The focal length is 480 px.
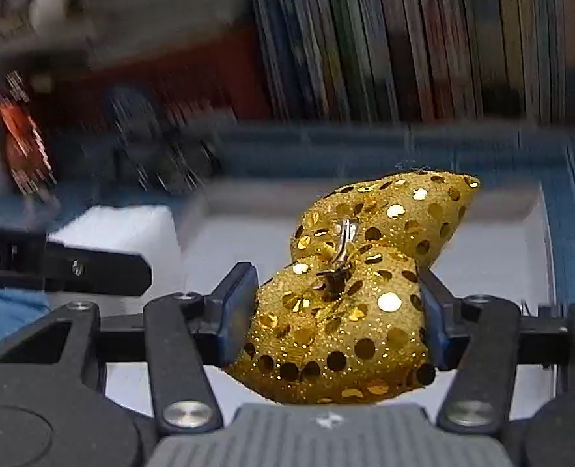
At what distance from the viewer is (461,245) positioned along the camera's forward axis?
34.8 centimetres

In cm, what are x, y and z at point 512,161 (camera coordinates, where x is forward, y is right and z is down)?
(40.7, 20.5, -6.2)

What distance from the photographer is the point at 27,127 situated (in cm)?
58.4

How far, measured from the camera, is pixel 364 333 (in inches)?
4.55

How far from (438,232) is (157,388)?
11.7cm

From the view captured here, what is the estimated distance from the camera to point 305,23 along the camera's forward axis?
1.475 ft

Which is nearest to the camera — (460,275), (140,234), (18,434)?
(18,434)

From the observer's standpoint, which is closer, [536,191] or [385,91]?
[536,191]

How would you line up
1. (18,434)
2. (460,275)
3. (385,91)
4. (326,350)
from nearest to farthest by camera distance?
(18,434) → (326,350) → (460,275) → (385,91)

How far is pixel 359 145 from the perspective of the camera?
0.484 m

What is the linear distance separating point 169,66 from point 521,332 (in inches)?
20.14

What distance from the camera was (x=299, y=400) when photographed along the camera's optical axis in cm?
11.9

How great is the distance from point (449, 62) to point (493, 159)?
0.390 ft

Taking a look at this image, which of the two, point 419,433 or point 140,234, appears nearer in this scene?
point 419,433

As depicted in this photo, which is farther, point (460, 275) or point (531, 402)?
point (460, 275)

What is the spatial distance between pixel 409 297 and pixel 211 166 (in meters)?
0.422

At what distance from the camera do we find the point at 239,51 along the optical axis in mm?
474

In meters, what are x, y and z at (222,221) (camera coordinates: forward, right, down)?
(0.445, -0.060, -0.010)

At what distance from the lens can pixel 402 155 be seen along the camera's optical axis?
0.459 metres

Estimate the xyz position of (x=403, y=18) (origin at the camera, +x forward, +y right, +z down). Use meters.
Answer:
(0.440, 0.114, -0.212)

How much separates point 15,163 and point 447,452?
68.8 centimetres

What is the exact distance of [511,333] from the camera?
0.081m

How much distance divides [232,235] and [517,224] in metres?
0.237
